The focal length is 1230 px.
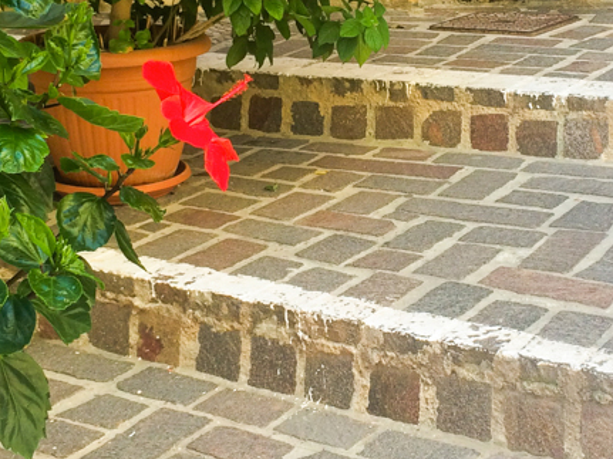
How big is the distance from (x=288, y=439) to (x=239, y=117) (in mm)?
2302

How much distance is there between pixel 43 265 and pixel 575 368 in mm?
1722

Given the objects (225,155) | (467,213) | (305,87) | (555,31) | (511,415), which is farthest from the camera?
(555,31)

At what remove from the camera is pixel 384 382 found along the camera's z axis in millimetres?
2999

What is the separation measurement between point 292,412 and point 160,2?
177cm

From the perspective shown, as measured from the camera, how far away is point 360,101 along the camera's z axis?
4.70m

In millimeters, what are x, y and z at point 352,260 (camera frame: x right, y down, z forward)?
(127, 86, 3467)

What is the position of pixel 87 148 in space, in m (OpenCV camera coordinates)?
(-0.73, -0.27, 4.07)

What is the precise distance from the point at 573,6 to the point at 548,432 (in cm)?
407

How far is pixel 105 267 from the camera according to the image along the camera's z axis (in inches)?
136

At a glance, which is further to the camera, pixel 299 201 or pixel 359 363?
pixel 299 201

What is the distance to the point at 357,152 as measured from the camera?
183 inches

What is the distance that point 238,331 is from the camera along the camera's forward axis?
3.21m

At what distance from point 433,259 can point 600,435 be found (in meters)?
0.87

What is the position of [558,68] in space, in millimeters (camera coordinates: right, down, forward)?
(980, -626, 4775)

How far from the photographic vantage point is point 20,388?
140 cm

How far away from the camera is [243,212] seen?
396cm

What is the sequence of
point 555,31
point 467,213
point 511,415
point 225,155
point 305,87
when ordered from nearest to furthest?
point 225,155, point 511,415, point 467,213, point 305,87, point 555,31

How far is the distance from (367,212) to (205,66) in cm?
152

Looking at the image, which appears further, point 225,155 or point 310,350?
point 310,350

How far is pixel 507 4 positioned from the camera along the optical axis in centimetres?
654

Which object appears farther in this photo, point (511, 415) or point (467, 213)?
point (467, 213)

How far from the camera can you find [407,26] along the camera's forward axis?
19.7ft
